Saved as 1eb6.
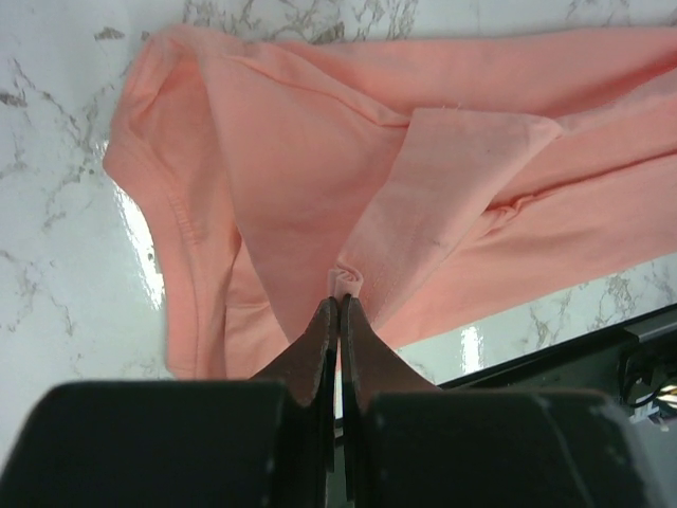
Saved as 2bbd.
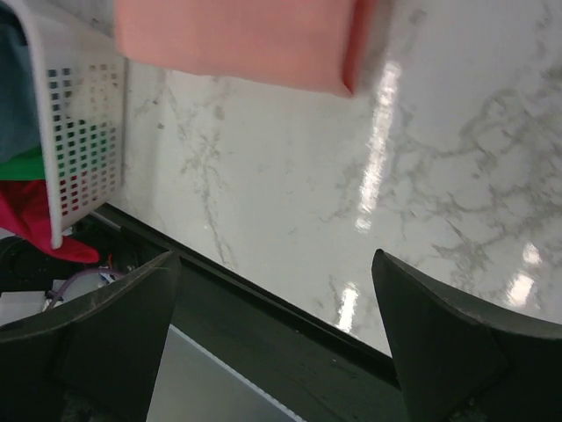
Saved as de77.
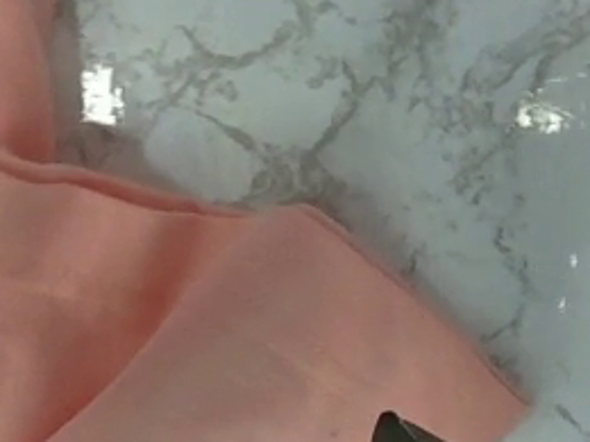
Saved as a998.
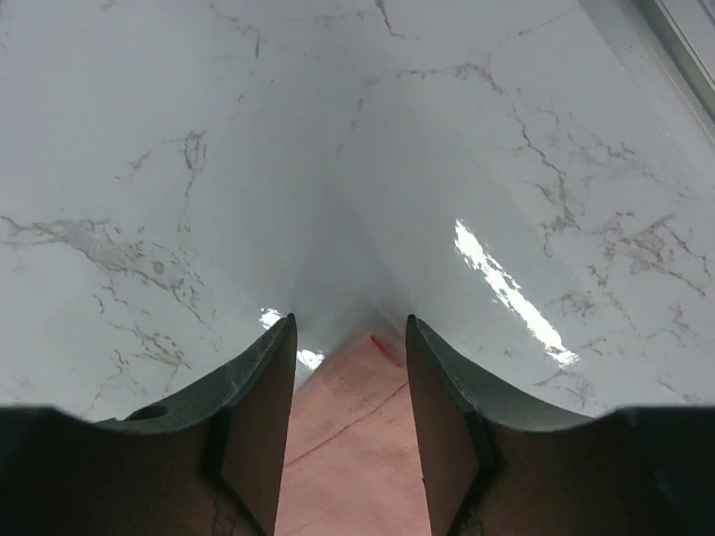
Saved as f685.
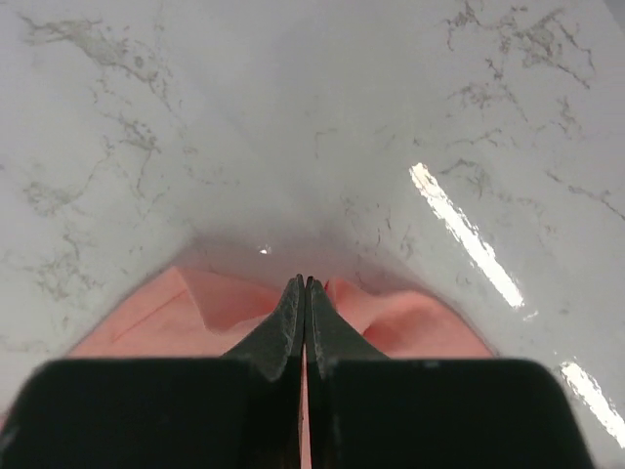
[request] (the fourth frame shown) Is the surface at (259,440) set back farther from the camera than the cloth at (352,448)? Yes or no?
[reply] No.
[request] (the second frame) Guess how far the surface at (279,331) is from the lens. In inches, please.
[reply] 14.2 in.
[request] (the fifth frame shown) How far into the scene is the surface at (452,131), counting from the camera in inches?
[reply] 6.2 in.
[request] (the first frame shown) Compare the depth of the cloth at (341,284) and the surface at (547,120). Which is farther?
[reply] The surface at (547,120).
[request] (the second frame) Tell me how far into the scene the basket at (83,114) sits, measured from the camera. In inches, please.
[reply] 13.5 in.
